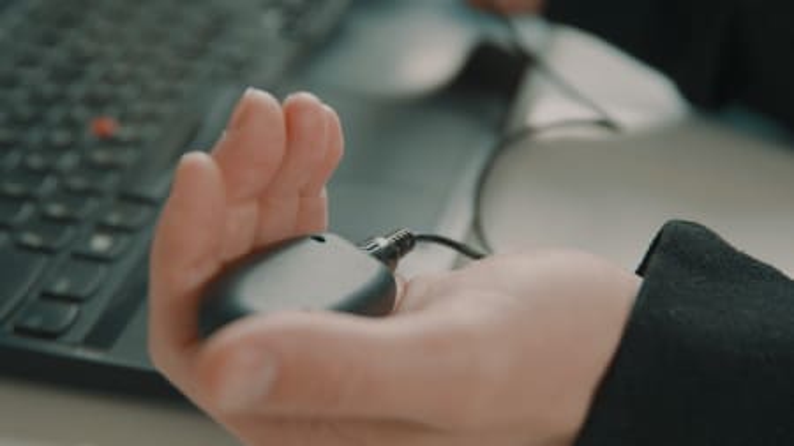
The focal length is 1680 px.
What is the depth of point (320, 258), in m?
0.371
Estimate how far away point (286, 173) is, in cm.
38.2
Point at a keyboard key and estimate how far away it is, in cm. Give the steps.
Location: (46, 318)
Edge pixels: (14, 323), (78, 312)
Apparent size = sqrt((78 - 14)**2 + (323 - 312)**2) = 65 px
True size ~ 1.6 cm
Depth = focal length * true size / apparent size = 1680 * 1.6 / 65 = 41.4 cm
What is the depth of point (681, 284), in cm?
39.8
